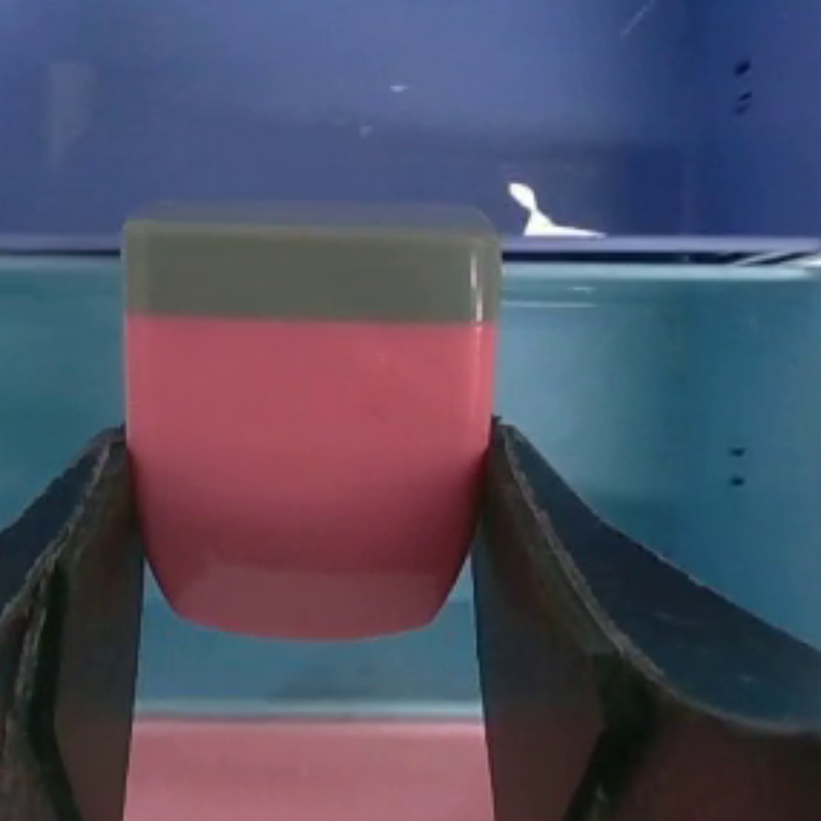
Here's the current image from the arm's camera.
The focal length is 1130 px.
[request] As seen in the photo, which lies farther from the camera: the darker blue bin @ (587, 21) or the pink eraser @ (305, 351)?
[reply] the darker blue bin
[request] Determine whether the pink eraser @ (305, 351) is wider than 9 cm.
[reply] no
